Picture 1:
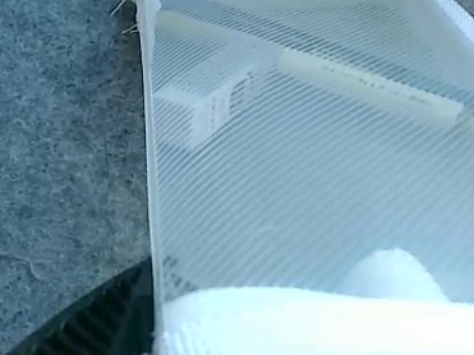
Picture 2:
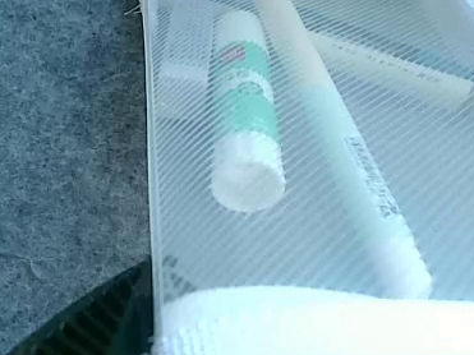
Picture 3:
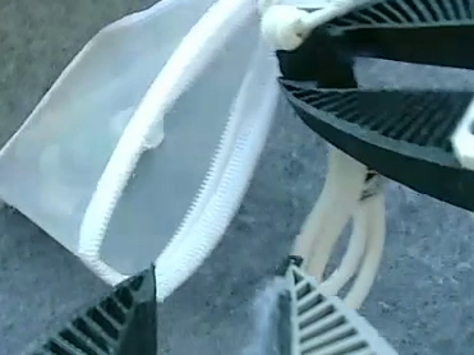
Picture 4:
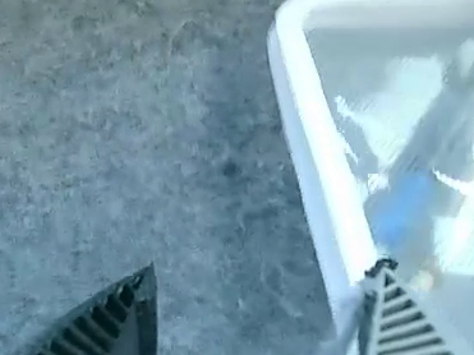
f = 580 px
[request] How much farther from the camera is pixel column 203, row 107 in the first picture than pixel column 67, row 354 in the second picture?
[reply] 14.5 cm
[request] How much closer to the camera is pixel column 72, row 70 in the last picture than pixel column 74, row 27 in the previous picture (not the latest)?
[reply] 10.6 cm
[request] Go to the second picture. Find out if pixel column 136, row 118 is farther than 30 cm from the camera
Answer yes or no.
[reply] No
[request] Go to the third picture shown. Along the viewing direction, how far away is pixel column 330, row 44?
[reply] 17.4 cm
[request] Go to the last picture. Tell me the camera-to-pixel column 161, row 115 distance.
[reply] 25.6 cm
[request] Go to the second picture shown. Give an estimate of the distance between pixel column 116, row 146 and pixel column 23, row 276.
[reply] 6.6 cm
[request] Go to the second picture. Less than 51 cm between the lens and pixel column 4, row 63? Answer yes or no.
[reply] Yes
